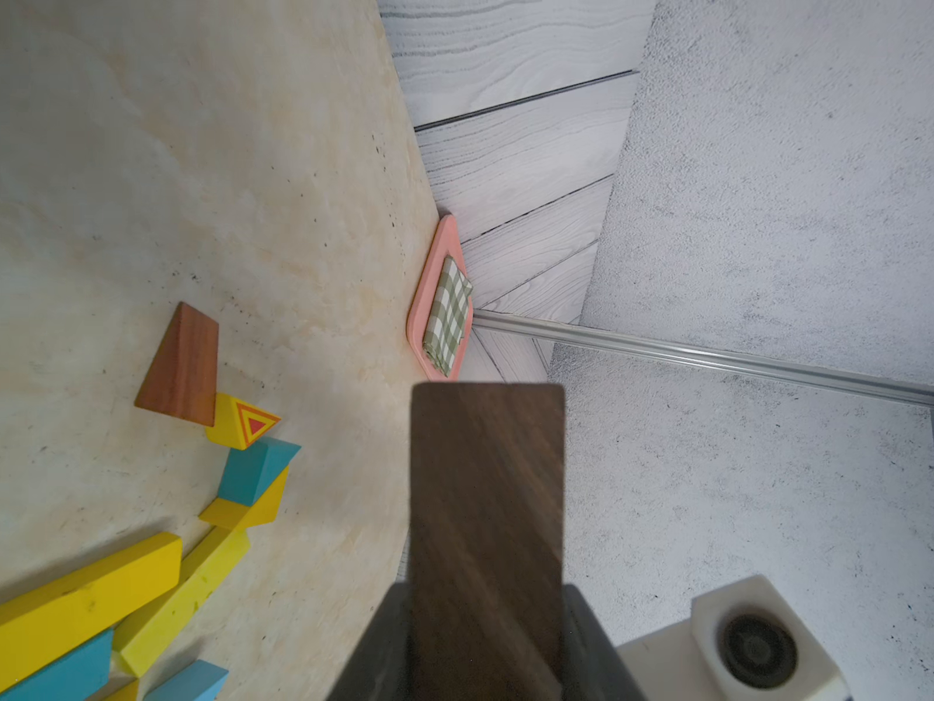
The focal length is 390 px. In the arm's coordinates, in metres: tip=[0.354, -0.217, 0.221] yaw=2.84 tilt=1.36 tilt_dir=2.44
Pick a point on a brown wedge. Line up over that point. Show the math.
Brown wedge: pixel (486, 516)
Spot straight below the gripper: left of the picture
Error right in the picture ~ 0.007 m
Error up in the picture ~ 0.026 m
Picture right, in the arm's axes = (cos(yaw), sin(yaw)) = (cos(2.84), sin(2.84)) = (-0.955, 0.297)
Picture up, in the arm's axes = (-sin(yaw), cos(yaw)) = (-0.297, -0.955)
Move = error right * picture right + error up * picture up = 0.007 * (-0.955, 0.297) + 0.026 * (-0.297, -0.955) = (-0.014, -0.023) m
New position = tip + move = (0.354, -0.217) + (-0.014, -0.023) = (0.340, -0.240) m
Length of the move = sqrt((-0.014)**2 + (-0.023)**2) = 0.027 m
Already lined up (within 0.02 m)? 0.027 >= 0.02, so no
